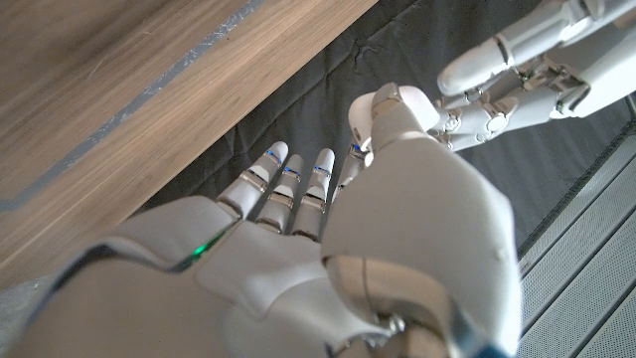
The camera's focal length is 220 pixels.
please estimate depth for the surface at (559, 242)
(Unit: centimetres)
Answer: 152.5
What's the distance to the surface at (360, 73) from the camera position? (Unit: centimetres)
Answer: 60.3
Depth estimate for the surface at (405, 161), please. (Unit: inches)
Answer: 2.6
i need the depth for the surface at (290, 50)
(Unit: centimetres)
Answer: 45.5
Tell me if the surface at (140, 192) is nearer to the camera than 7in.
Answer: no
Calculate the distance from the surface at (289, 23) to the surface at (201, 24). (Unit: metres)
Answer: 0.172
